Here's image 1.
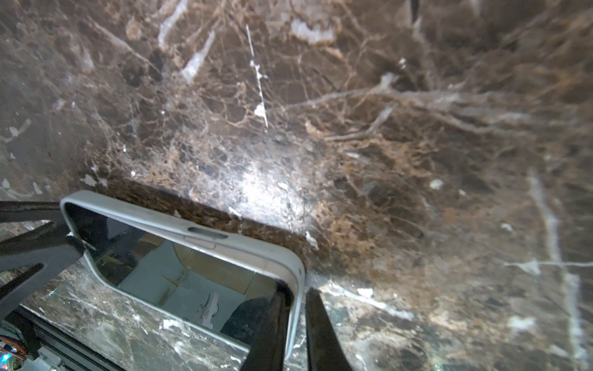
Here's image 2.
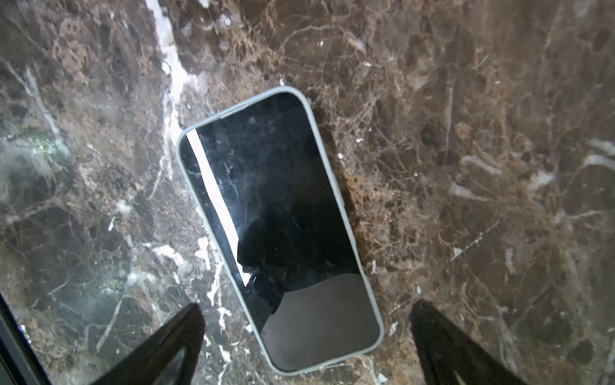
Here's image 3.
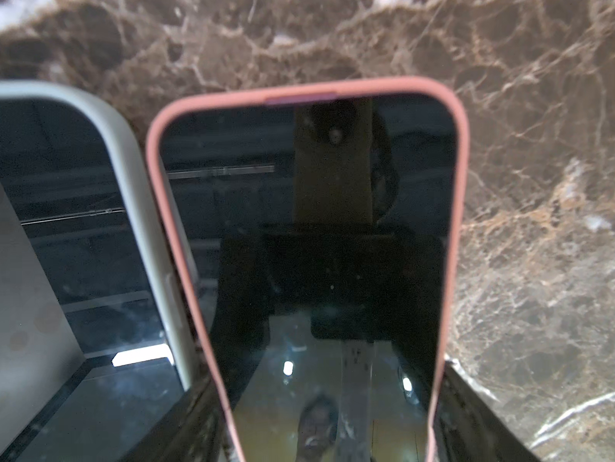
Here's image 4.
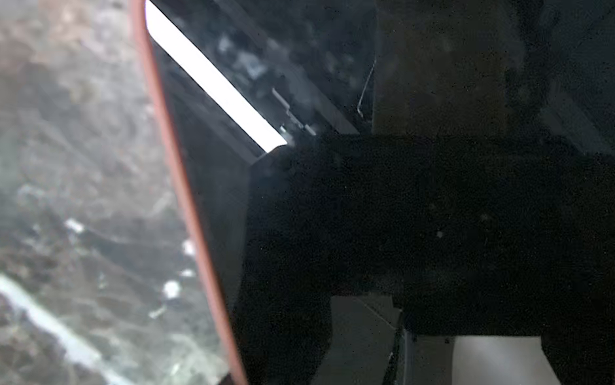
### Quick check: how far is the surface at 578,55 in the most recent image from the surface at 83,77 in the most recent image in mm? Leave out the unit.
84

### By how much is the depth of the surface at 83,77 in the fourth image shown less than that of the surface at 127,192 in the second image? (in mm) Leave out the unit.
41

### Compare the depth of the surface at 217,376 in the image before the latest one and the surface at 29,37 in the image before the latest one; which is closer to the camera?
surface at 29,37 in the image before the latest one

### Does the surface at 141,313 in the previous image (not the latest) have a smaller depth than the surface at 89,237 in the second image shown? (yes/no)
yes

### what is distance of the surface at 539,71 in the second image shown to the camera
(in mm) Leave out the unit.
112

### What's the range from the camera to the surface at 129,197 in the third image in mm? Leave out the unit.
68

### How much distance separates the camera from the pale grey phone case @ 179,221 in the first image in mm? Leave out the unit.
108

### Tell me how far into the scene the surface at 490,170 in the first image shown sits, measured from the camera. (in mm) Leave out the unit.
71

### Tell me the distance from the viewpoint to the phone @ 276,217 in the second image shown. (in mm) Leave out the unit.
123

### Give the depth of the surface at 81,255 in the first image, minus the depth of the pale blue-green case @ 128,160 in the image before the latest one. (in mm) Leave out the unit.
60

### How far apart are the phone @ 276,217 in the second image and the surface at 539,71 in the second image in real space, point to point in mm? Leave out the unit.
157

